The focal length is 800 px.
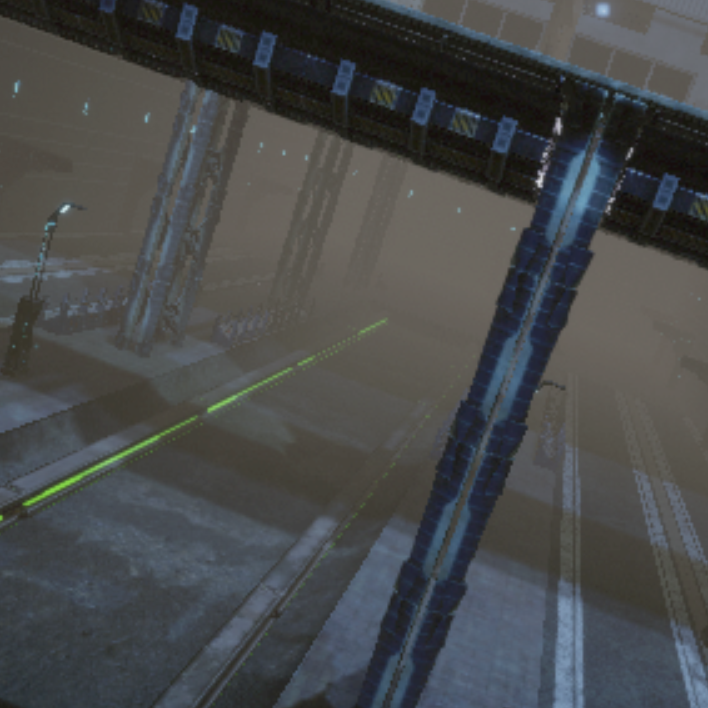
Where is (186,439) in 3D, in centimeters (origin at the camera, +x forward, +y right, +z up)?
(2836, -544, -287)

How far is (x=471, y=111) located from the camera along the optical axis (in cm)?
1233

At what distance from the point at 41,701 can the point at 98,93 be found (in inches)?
1504

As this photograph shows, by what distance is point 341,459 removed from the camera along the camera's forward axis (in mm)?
30625

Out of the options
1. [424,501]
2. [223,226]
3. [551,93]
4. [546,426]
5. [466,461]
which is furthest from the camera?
[223,226]

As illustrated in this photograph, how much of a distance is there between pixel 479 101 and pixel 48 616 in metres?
13.5

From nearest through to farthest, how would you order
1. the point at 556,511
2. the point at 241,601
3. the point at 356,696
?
the point at 356,696, the point at 241,601, the point at 556,511

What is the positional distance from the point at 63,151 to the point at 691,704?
40.4 metres

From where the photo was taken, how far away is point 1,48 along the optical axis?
38.6m

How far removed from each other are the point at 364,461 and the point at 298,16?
20746 millimetres

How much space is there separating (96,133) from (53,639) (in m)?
36.1

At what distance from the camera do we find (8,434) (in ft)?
75.3

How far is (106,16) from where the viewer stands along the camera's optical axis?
13.6m

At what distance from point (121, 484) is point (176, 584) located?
5.00m

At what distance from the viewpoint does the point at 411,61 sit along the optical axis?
481 inches

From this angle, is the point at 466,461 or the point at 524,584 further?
the point at 524,584

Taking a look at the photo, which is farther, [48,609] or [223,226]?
[223,226]

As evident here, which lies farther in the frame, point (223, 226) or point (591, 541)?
point (223, 226)

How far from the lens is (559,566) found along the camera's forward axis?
954 inches

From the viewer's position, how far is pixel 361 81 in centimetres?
1268

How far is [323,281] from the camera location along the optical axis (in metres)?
59.8

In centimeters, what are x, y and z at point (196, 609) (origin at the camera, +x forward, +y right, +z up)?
(1930, -347, -588)

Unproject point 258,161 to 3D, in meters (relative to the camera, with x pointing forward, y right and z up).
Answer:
(70.59, -7.62, 16.53)
